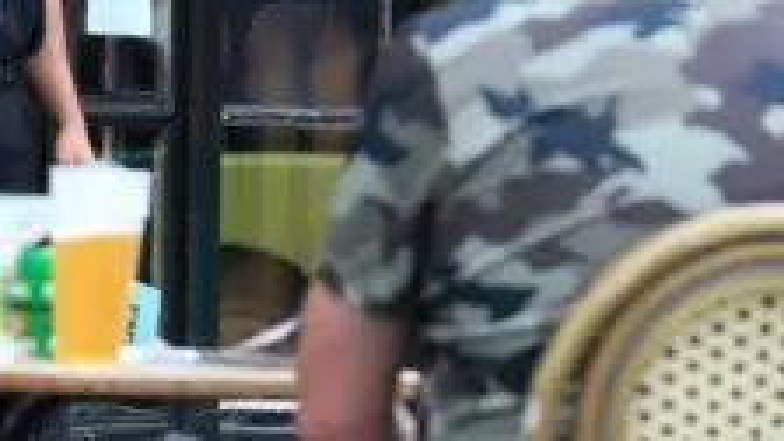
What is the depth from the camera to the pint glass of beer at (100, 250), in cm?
787.5
